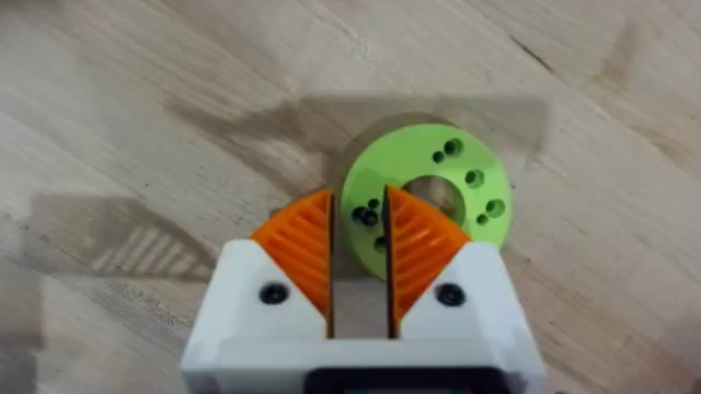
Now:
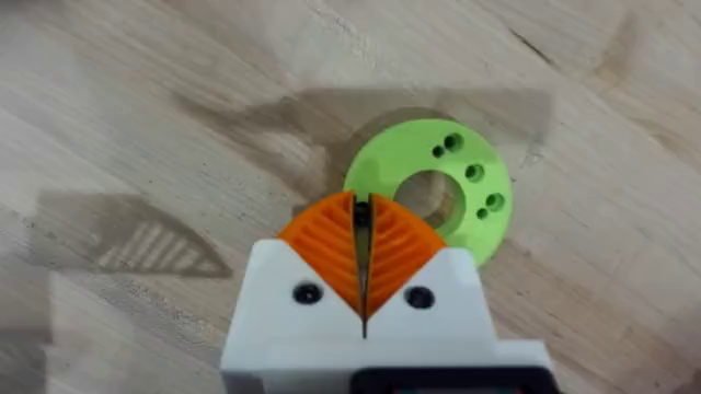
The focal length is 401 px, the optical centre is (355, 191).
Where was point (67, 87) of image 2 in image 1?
[64, 88]
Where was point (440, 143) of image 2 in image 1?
[440, 149]
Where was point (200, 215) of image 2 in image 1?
[197, 218]
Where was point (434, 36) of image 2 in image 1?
[435, 42]
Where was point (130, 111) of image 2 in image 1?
[128, 113]
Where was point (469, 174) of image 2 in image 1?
[469, 180]
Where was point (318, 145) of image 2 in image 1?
[316, 149]
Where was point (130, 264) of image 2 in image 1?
[125, 268]
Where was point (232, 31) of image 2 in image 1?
[232, 34]
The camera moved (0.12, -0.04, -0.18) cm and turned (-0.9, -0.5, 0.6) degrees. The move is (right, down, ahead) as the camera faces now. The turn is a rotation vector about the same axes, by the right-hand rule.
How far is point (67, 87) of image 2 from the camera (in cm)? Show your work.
Match in image 1: (64, 88)
Lens distortion: small
Corrected for the turn = (64, 88) rotated by (0.9, 0.5, -0.6) degrees = (67, 85)
Disparity in y = 85 - 87 = -2 px, too small to triangulate
Depth: about 20.4 cm
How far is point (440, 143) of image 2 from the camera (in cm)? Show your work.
Match in image 1: (440, 149)
Lens distortion: small
Corrected for the turn = (440, 149) rotated by (0.9, 0.5, -0.6) degrees = (443, 142)
Disparity in x = 443 - 440 = 3 px, too small to triangulate
Depth: about 19.8 cm
